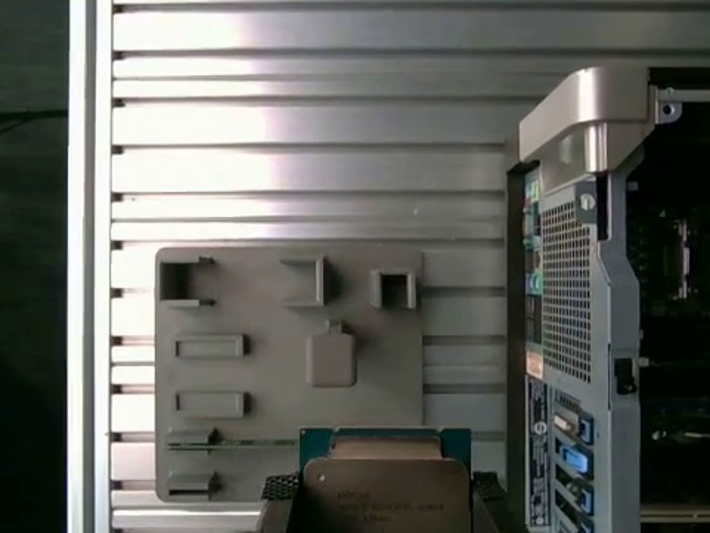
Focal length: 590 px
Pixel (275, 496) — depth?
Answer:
13.8 centimeters
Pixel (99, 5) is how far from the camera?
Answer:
49.0 centimeters
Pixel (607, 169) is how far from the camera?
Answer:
31.9 centimeters
